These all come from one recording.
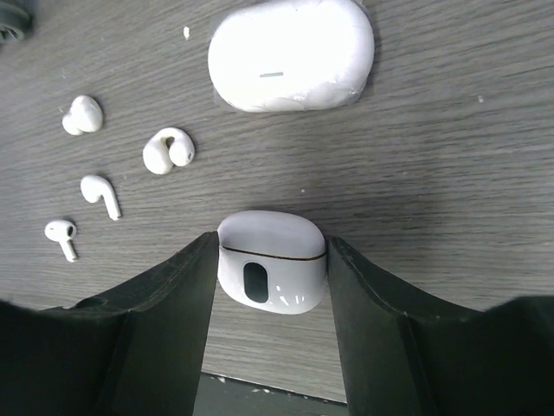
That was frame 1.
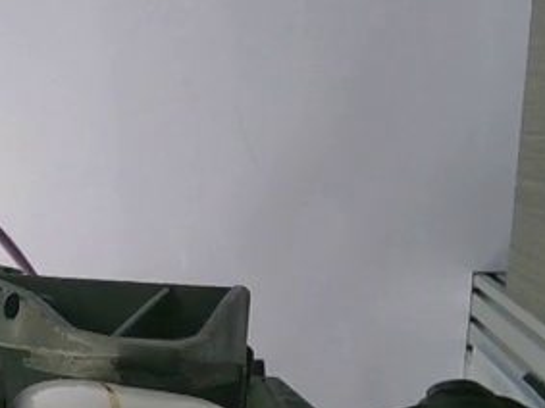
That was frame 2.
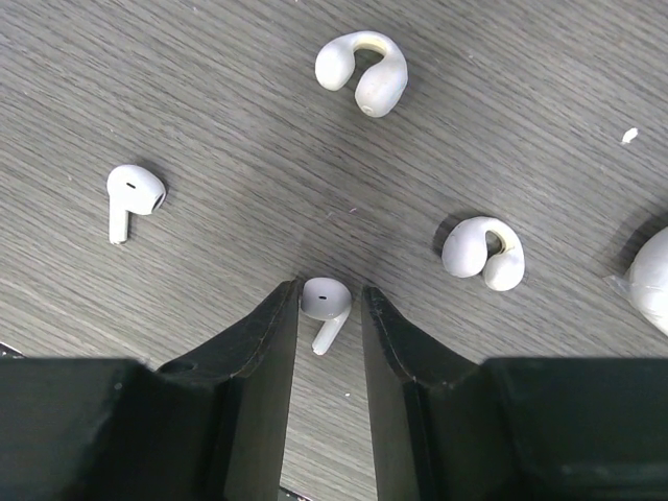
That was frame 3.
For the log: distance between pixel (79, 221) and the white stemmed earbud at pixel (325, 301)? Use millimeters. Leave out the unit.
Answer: 96
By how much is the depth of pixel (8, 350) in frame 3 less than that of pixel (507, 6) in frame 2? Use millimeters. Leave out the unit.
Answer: 550
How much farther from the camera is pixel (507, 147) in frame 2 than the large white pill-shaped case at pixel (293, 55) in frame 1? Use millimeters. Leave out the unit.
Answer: 619
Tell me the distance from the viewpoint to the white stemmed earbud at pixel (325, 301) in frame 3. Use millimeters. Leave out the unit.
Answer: 145
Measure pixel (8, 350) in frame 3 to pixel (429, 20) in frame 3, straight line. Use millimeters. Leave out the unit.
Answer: 205
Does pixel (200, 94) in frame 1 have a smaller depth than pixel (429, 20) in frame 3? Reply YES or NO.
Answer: NO.
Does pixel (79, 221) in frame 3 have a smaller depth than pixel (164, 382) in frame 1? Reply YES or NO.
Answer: NO.
